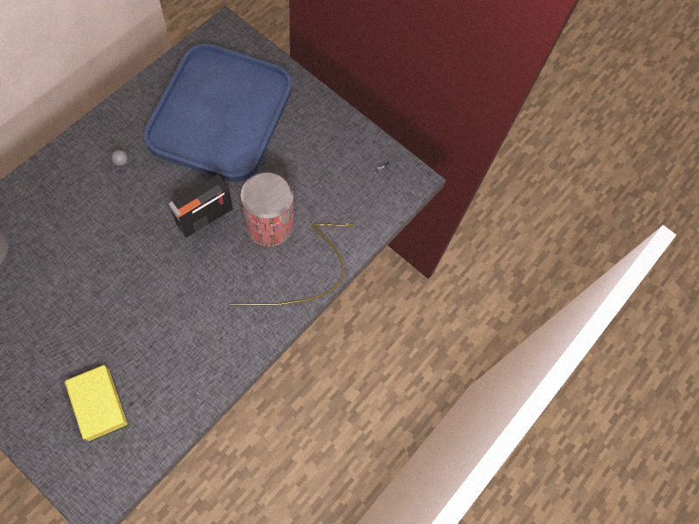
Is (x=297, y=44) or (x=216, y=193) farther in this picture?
(x=297, y=44)

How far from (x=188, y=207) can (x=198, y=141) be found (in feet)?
0.56

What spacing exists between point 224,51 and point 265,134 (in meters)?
0.17

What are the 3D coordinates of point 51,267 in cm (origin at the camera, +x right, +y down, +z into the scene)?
(-44.2, 0.8, 100.5)

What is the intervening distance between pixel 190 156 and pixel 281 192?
0.22 m

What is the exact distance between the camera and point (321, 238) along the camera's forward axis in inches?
41.53

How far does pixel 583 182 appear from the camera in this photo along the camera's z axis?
6.773ft

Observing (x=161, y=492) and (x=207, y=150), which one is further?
(x=161, y=492)

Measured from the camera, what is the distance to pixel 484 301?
6.225ft

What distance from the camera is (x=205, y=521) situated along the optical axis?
1.63 metres

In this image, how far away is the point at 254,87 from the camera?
114.6 cm

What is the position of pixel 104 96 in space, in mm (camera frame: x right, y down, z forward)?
(-538, -363, 1484)

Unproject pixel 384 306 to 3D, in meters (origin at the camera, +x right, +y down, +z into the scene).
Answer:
(0.098, 0.122, 1.871)

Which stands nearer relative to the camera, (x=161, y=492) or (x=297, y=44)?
(x=297, y=44)

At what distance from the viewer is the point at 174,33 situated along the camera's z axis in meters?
2.16

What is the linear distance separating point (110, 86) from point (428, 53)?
71.9cm

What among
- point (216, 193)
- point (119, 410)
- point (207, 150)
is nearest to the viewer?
point (119, 410)

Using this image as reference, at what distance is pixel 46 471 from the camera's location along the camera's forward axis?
0.90 m

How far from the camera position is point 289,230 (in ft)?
3.37

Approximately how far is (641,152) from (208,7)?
146.3 centimetres

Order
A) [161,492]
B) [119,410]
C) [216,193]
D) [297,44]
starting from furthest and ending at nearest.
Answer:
[161,492] > [297,44] > [216,193] > [119,410]

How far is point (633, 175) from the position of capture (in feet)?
6.85

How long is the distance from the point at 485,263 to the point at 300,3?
3.014 feet
